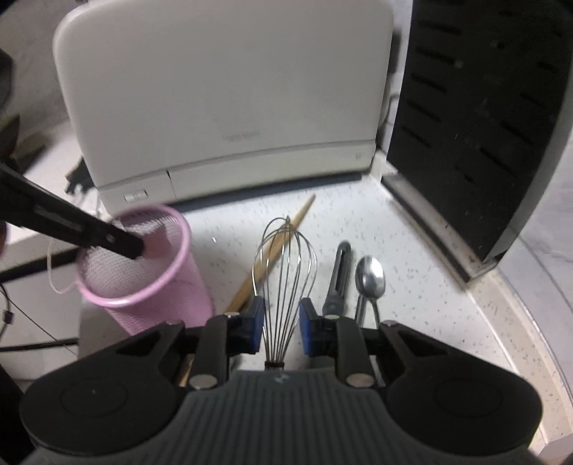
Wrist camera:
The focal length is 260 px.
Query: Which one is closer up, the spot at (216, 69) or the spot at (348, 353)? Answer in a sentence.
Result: From the camera's viewpoint, the closer of the spot at (216, 69) and the spot at (348, 353) is the spot at (348, 353).
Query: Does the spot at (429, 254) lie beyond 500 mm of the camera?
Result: no
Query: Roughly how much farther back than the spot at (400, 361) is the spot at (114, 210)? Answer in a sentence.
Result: From the camera, the spot at (114, 210) is more distant than the spot at (400, 361) by 229 mm.
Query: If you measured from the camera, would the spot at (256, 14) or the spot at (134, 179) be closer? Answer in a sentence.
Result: Of the two, the spot at (256, 14) and the spot at (134, 179), the one nearest the camera is the spot at (256, 14).
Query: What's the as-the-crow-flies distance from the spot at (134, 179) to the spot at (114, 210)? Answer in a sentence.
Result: The Euclidean distance from the spot at (134, 179) to the spot at (114, 210) measures 56 mm.
